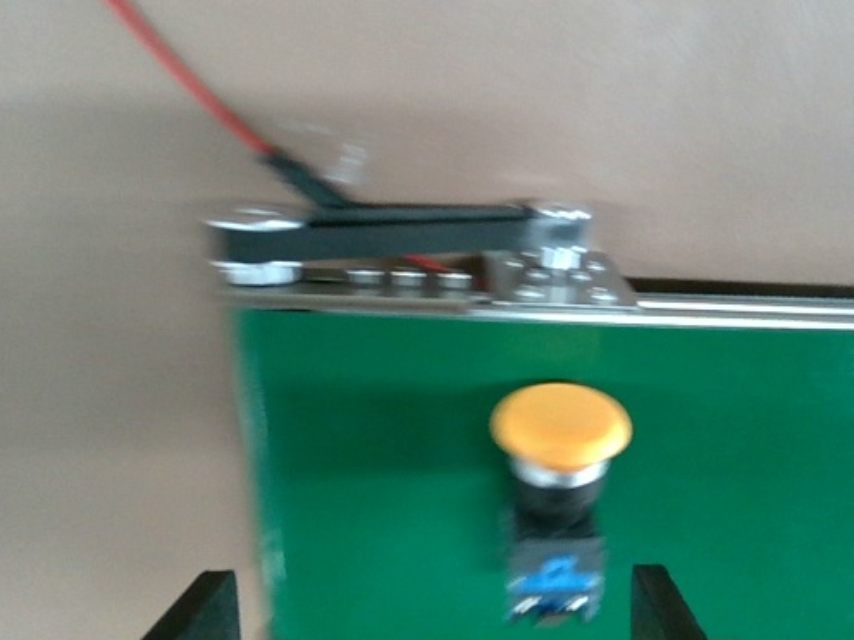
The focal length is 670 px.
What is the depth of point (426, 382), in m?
0.221
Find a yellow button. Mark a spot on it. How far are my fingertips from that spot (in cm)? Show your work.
Where the fingertips would meet: pixel (438, 582), depth ≈ 16.4 cm
Yellow button: pixel (562, 427), depth ≈ 21.2 cm
Ahead = object depth - fingertip depth = 21.2 - 16.4 = 4.8 cm
Right of the fingertips ≈ 3.6 cm
Down from the fingertips ≈ -3.2 cm
Total distance = √(ahead² + right² + down²) = √(4.8² + 3.6² + (-3.2)²) = 6.8 cm
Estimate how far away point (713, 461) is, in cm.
23.6
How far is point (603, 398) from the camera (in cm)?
22.3
